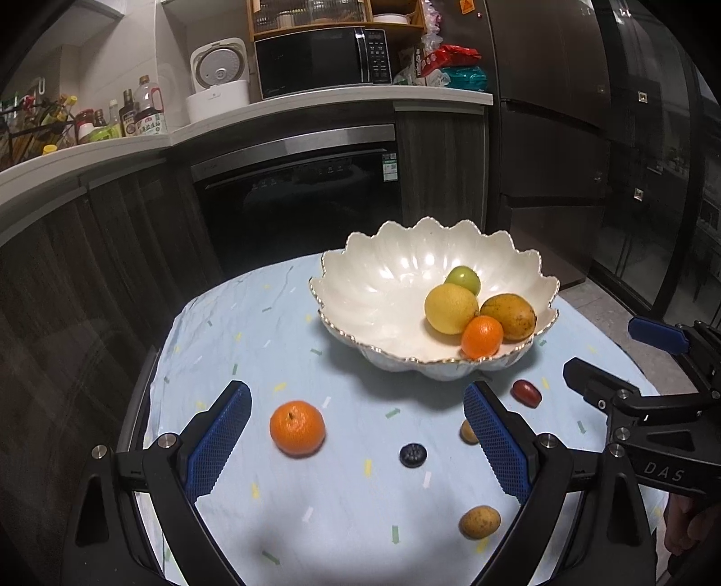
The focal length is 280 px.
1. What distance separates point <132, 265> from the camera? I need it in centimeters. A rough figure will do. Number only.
38
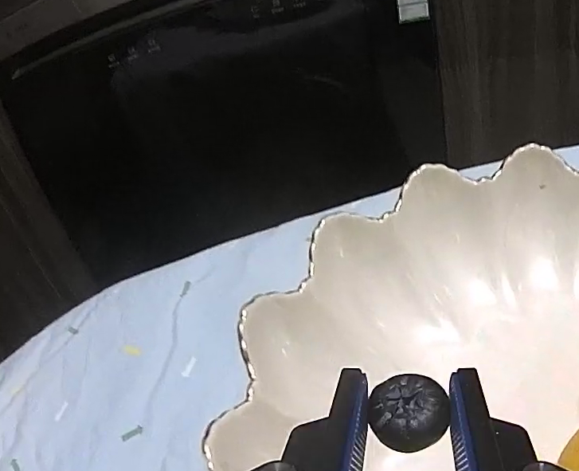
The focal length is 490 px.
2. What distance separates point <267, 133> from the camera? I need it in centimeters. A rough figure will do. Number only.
66
